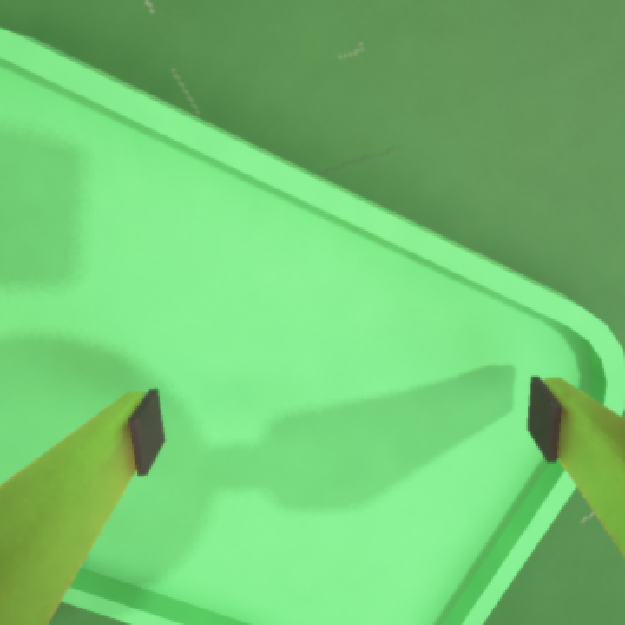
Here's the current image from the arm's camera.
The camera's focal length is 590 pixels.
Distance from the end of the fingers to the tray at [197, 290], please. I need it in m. 0.045
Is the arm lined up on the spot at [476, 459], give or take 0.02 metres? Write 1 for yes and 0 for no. 0
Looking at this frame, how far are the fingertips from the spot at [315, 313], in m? 0.024
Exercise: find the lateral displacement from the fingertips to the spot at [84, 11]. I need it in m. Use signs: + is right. -0.055
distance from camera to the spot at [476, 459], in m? 0.158
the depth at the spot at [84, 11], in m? 0.124
